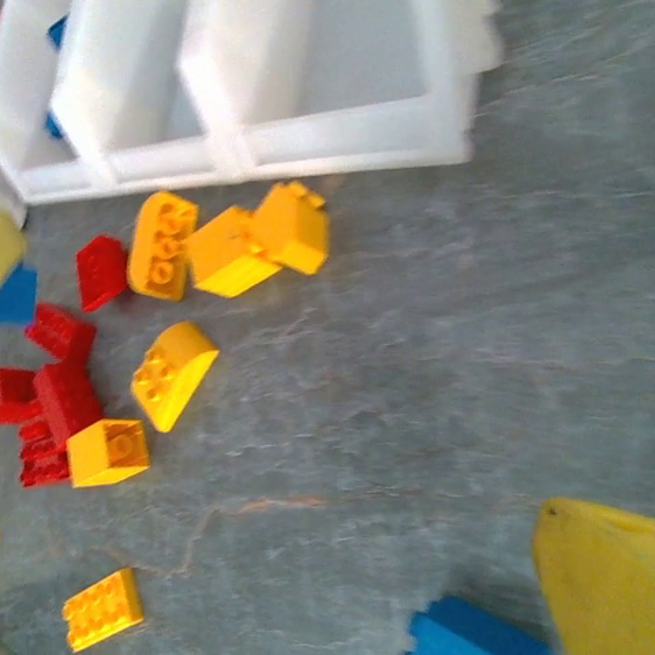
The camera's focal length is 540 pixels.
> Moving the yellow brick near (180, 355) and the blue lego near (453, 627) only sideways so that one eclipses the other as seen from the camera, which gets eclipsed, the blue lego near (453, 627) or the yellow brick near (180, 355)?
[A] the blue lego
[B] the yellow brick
B
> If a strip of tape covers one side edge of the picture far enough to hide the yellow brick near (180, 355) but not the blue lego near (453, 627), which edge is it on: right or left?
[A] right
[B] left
B
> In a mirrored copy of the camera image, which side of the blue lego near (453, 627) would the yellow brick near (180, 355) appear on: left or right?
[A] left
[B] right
B
